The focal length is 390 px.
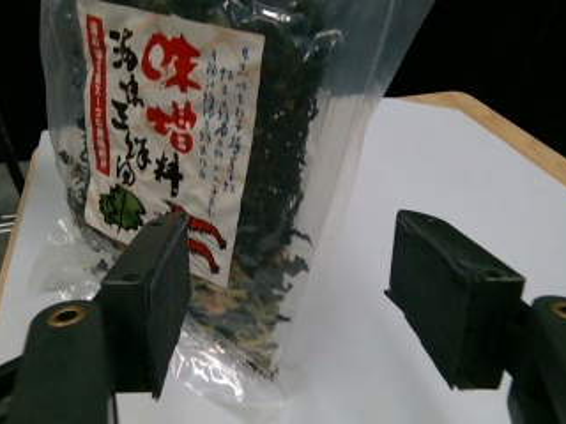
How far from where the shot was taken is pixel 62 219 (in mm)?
318

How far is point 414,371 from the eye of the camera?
0.785 feet

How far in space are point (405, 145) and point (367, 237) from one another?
0.160m

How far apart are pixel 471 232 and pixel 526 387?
293 mm

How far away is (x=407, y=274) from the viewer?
9.5 centimetres

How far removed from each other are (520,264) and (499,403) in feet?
0.409

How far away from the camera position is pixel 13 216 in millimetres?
1239

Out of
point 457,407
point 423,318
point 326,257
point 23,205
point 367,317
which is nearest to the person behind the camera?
point 423,318

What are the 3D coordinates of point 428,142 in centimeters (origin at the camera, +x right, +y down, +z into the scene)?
(16.3, -7.9, 44.3)

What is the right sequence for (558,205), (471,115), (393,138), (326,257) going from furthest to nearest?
(471,115)
(393,138)
(558,205)
(326,257)

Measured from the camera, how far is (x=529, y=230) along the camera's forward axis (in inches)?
13.54

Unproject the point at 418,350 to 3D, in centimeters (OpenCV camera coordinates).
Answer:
(8.6, 8.8, 25.0)

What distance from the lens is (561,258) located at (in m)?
0.320

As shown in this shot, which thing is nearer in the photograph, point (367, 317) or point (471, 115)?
point (367, 317)

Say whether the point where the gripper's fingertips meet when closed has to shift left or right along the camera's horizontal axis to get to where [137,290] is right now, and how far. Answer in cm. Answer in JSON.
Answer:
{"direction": "left", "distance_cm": 2.7}

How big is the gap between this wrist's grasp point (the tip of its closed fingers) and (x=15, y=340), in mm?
227

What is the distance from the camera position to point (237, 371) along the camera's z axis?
23.1 centimetres

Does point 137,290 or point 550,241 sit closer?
point 137,290

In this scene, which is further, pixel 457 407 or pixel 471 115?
pixel 471 115

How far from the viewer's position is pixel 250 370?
233mm

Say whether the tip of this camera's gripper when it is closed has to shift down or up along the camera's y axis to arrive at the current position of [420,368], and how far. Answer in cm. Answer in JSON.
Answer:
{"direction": "down", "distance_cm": 8.9}

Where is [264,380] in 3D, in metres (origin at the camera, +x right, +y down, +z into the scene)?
(-0.011, 0.101, 0.229)

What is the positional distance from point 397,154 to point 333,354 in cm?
24.8

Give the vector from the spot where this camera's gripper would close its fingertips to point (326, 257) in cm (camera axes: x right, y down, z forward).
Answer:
(3.2, 2.9, 19.2)

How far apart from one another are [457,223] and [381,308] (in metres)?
0.123

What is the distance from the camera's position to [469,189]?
381 mm

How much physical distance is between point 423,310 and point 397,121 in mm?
421
